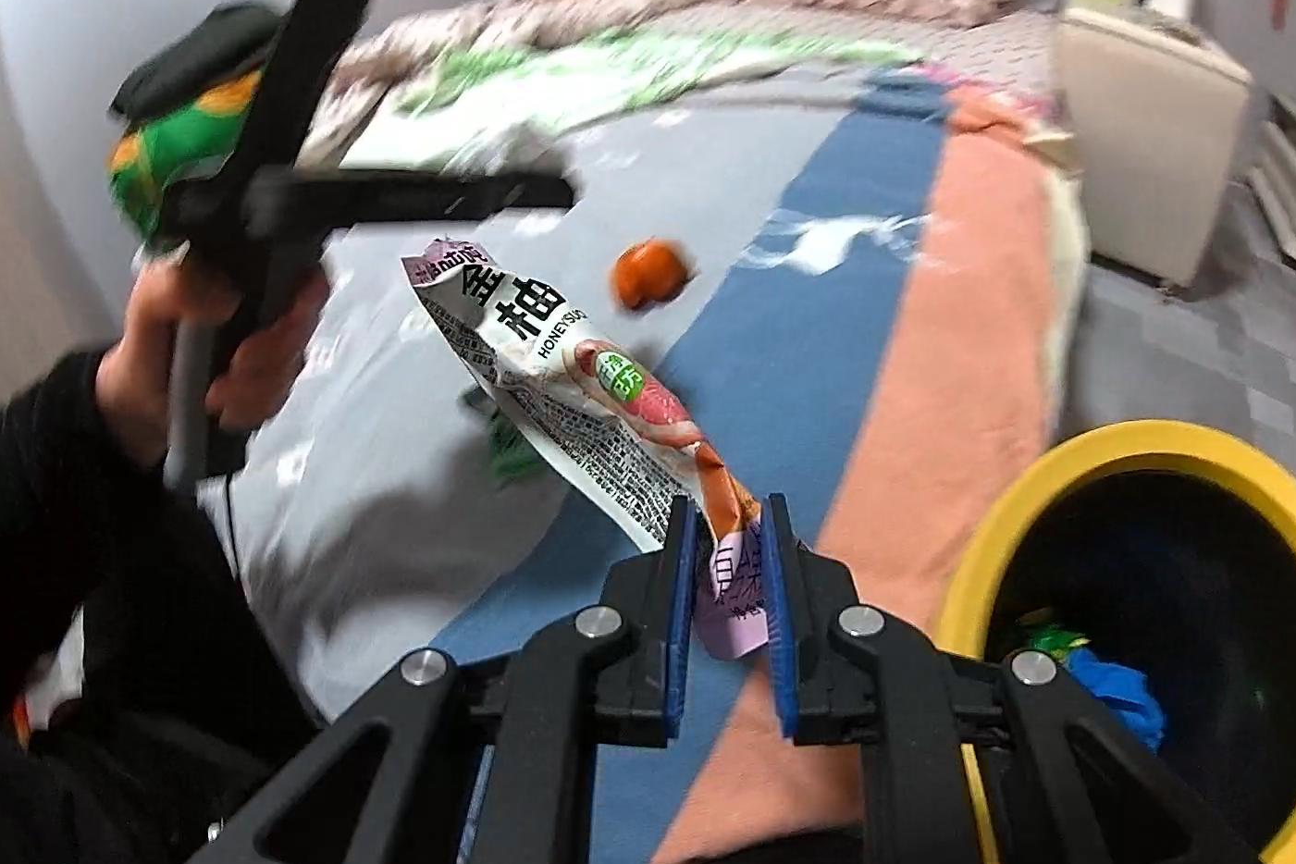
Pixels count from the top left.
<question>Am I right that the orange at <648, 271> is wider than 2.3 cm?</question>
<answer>Yes</answer>
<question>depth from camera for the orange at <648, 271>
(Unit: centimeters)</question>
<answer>39.7 cm</answer>
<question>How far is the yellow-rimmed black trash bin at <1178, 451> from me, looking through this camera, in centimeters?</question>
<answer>23.4 cm</answer>
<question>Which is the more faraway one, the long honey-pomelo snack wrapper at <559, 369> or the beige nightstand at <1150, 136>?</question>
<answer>The beige nightstand</answer>
